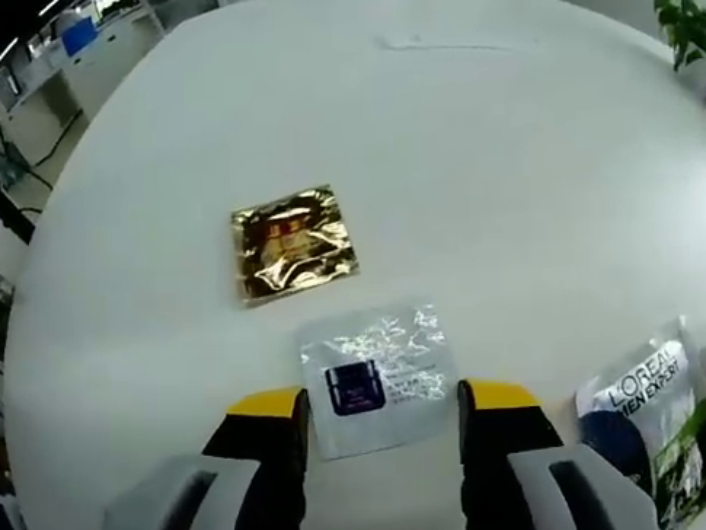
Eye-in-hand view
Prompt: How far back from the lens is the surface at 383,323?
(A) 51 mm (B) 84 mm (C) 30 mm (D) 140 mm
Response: (D)

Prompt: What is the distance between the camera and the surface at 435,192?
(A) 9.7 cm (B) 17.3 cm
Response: (B)

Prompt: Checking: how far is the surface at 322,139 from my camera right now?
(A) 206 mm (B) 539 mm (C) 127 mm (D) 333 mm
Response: (A)

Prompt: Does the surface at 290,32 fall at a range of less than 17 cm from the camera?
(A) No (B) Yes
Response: (A)

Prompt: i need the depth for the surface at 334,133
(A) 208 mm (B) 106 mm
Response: (A)

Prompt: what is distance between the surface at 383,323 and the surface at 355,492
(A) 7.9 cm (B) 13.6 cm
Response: (A)

